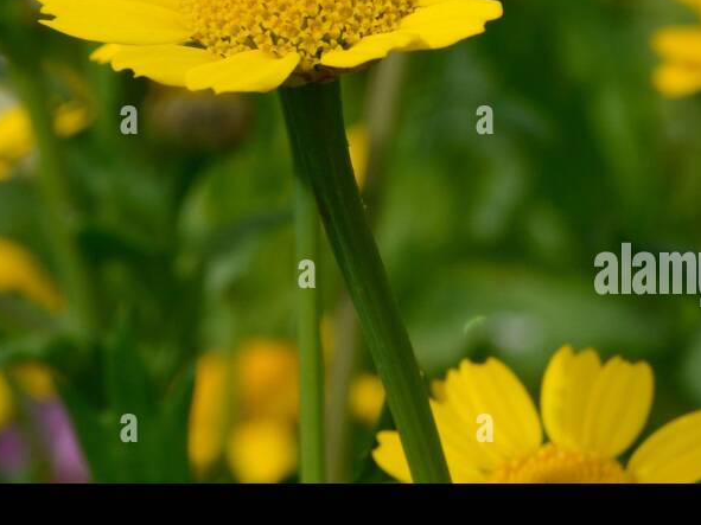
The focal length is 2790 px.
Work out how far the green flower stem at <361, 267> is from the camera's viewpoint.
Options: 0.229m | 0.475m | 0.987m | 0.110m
0.229m
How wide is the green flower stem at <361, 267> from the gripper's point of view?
0.003m.
